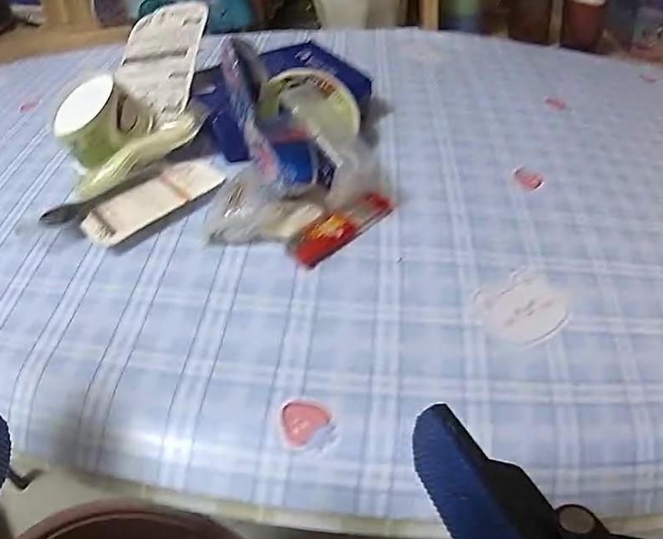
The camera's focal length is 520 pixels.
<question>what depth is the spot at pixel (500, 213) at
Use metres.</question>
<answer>I'd estimate 0.373 metres.</answer>
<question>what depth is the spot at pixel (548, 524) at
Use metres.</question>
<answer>I'd estimate 0.075 metres.</answer>
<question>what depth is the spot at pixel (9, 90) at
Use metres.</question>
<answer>I'd estimate 0.590 metres.</answer>
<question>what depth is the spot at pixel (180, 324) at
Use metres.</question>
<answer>I'd estimate 0.301 metres.</answer>
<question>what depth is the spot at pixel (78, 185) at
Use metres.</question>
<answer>I'd estimate 0.389 metres.</answer>
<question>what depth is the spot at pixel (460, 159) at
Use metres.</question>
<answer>I'd estimate 0.421 metres.</answer>
